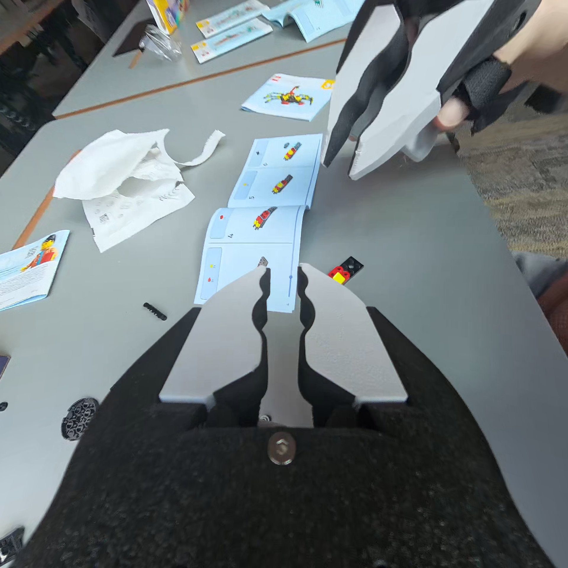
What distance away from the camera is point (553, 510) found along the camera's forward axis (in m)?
0.130

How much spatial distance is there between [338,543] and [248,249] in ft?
0.714

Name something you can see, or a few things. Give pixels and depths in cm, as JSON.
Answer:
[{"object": "mottled beige-brown carpet", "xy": [522, 190], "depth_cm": 103.3}]

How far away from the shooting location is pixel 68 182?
29.5 cm

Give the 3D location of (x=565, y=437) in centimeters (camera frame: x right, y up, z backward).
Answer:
(16.8, -9.1, -14.2)

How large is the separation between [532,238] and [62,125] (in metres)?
1.514

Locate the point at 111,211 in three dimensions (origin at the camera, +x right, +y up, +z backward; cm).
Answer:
(-23.3, 9.8, -32.1)

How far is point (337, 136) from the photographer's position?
0.524 ft

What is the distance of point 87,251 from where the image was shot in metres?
0.308

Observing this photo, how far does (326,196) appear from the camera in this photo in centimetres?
27.1

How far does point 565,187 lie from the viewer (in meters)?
0.999

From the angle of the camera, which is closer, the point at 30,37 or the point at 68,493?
the point at 68,493

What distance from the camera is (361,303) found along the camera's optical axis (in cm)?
9.6

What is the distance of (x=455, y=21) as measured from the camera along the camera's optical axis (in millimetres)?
119

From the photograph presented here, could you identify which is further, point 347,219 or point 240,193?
point 240,193

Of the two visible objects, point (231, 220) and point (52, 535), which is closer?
point (52, 535)

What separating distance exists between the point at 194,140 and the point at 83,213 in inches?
7.85

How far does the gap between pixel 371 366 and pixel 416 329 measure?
0.461ft
